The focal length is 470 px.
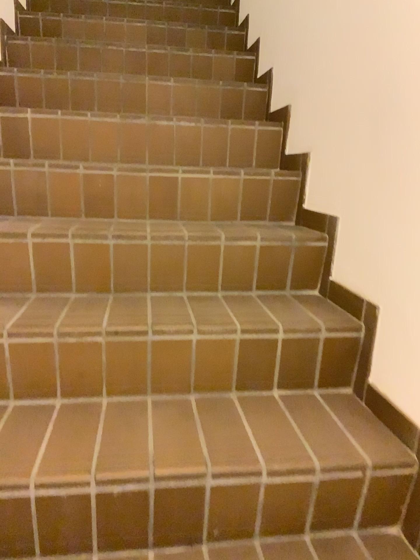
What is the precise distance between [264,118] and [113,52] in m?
0.85

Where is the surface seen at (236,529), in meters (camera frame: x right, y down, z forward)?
(0.05, 0.50, 0.91)

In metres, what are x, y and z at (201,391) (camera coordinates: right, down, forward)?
(-0.02, 0.28, 1.12)

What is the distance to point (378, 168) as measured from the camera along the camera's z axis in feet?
3.65

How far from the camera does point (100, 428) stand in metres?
0.94

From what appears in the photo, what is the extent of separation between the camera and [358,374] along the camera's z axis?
1.17 m

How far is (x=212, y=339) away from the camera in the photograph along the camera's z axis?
3.64 ft

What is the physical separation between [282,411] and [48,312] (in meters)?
0.63

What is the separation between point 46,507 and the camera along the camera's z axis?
33.3 inches

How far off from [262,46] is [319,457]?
1901mm

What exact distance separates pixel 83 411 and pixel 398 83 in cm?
101

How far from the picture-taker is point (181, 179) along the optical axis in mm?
1547

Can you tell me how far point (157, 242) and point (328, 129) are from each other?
0.62 m

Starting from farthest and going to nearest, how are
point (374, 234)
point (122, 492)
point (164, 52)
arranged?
point (164, 52)
point (374, 234)
point (122, 492)

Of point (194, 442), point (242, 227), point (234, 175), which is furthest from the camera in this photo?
point (234, 175)

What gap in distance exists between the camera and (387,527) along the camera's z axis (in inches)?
37.7

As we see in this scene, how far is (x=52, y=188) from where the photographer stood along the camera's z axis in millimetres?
1488

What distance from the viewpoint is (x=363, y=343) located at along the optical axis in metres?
1.15

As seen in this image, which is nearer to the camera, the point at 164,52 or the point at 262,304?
the point at 262,304

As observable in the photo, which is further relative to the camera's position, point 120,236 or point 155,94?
point 155,94

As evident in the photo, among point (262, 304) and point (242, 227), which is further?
point (242, 227)

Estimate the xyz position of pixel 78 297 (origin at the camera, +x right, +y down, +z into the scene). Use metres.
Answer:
(-0.36, 0.07, 1.31)

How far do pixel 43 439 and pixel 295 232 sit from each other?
35.5 inches
